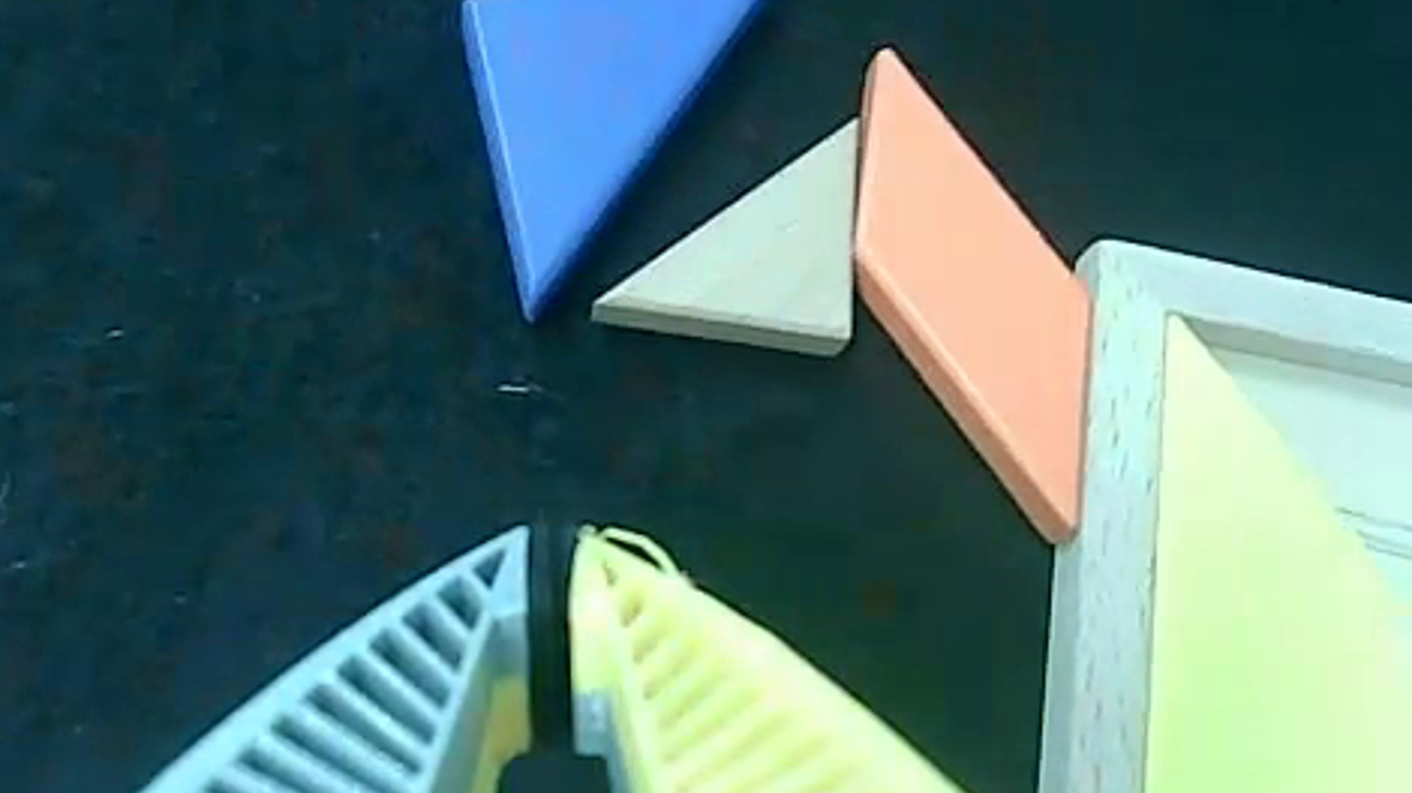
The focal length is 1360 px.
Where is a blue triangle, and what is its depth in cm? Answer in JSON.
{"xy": [584, 73], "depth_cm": 19.3}
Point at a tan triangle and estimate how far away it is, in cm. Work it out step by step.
Position in the image: (758, 277)
Edges: (721, 215), (817, 352)
Size in pixels = sqrt((817 - 721)**2 + (352 - 215)**2) = 167 px
Physical size ~ 2.3 cm
Distance from the camera = focal length * physical size / size in pixels = 1360 * 2.3 / 167 = 18.7 cm
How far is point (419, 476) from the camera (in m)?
0.18
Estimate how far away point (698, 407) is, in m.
0.19
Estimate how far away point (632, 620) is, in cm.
12.0
